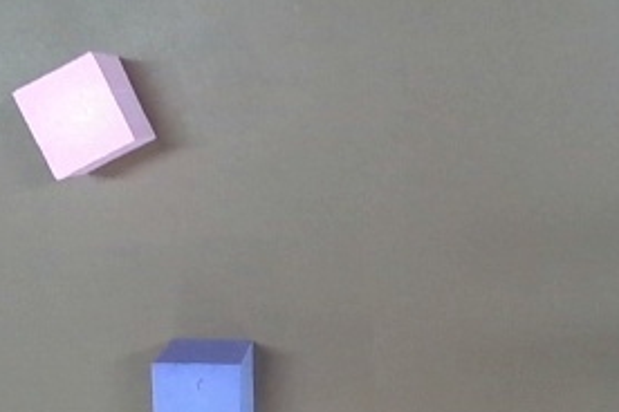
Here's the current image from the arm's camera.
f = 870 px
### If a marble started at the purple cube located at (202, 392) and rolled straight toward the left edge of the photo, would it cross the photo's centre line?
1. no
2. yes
1

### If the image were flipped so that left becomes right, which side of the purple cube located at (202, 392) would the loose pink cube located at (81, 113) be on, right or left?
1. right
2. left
1

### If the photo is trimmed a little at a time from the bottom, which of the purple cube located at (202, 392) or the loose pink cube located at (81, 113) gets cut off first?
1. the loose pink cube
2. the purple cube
2

